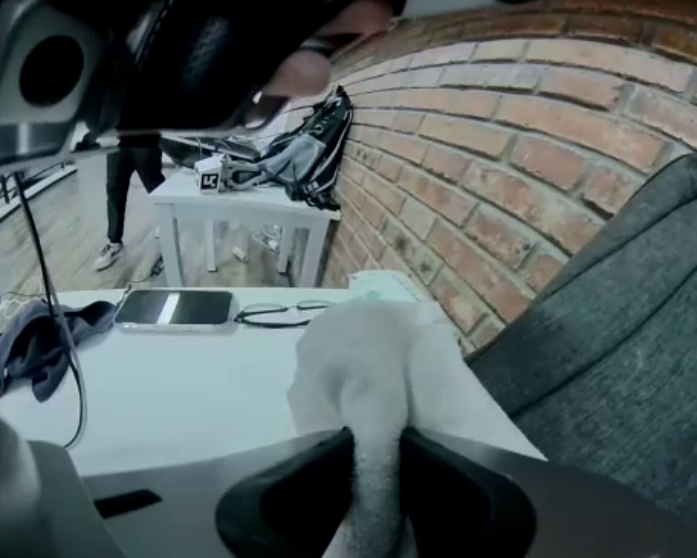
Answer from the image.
> point column 233, row 171 further than 10 inches from cam
True or false?
true
> Determine whether the brick wall at column 526, row 155 is located at a distance greater than 7 inches from the camera. True or false?
true
> What's the distance from my viewpoint to the white cloth at column 363, row 358? (Unit: inches)
The distance between the lens and the white cloth at column 363, row 358 is 4.4 inches.
> Which sits closer to the camera, the white counter at column 175, row 390 or point column 445, row 228, in this frame?
When the white counter at column 175, row 390 and point column 445, row 228 are compared by distance to the camera, the closer is the white counter at column 175, row 390.
> How far does point column 205, row 456 lie from the point of view of this shot? (Unit: inches)
From the lens, point column 205, row 456 is about 6.0 inches away.
